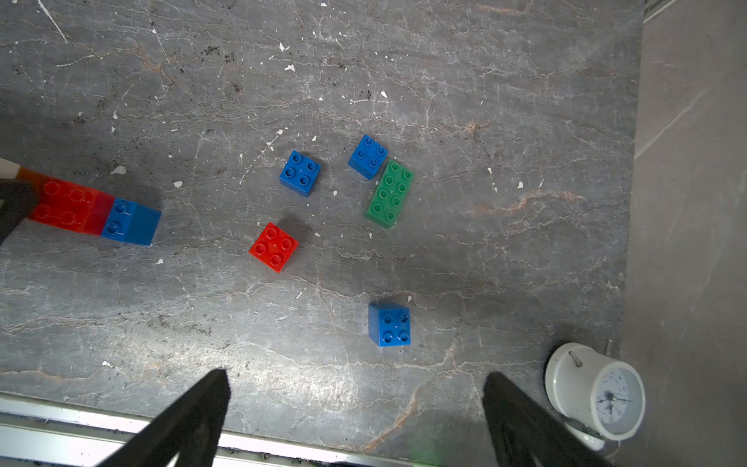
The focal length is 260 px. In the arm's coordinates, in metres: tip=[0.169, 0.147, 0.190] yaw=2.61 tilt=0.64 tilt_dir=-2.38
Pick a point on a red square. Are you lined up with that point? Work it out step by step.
Red square: pixel (273, 246)
Where the gripper would land if lowered vertically: (325, 313)
Error right in the picture ≈ -0.050 m
Error up in the picture ≈ 0.060 m
Picture right, in the arm's axes = (cos(yaw), sin(yaw)) = (cos(2.61), sin(2.61)) = (-0.862, 0.507)
Picture up, in the arm's axes = (-sin(yaw), cos(yaw)) = (-0.507, -0.862)
Move = error right × picture right + error up × picture up = -0.050 × (-0.862, 0.507) + 0.060 × (-0.507, -0.862) = (0.013, -0.077) m
Goal = tip + move = (0.169, 0.147) + (0.013, -0.077) = (0.182, 0.070) m
Distance to move = √(0.013² + (-0.077)²) = 0.078 m
Lined up (within 0.02 m)? 0.078 ≥ 0.02, so no
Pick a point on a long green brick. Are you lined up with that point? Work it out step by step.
Long green brick: pixel (389, 193)
Where the gripper would land if lowered vertically: (325, 313)
Error right in the picture ≈ 0.065 m
Error up in the picture ≈ 0.121 m
Picture right, in the arm's axes = (cos(yaw), sin(yaw)) = (cos(2.61), sin(2.61)) = (-0.862, 0.507)
Picture up, in the arm's axes = (-sin(yaw), cos(yaw)) = (-0.507, -0.862)
Move = error right × picture right + error up × picture up = 0.065 × (-0.862, 0.507) + 0.121 × (-0.507, -0.862) = (-0.117, -0.071) m
Goal = tip + move = (0.169, 0.147) + (-0.117, -0.071) = (0.052, 0.076) m
Distance to move = √((-0.117)² + (-0.071)²) = 0.137 m
Lined up (within 0.02 m)? 0.137 ≥ 0.02, so no
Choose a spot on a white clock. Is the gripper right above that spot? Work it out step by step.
White clock: pixel (598, 396)
Where the gripper would land if lowered vertically: (325, 313)
Error right in the picture ≈ 0.286 m
Error up in the picture ≈ -0.078 m
Picture right, in the arm's axes = (cos(yaw), sin(yaw)) = (cos(2.61), sin(2.61)) = (-0.862, 0.507)
Picture up, in the arm's axes = (-sin(yaw), cos(yaw)) = (-0.507, -0.862)
Move = error right × picture right + error up × picture up = 0.286 × (-0.862, 0.507) + (-0.078) × (-0.507, -0.862) = (-0.207, 0.212) m
Goal = tip + move = (0.169, 0.147) + (-0.207, 0.212) = (-0.038, 0.359) m
Distance to move = √((-0.207)² + 0.212²) = 0.296 m
Lined up (within 0.02 m)? 0.296 ≥ 0.02, so no
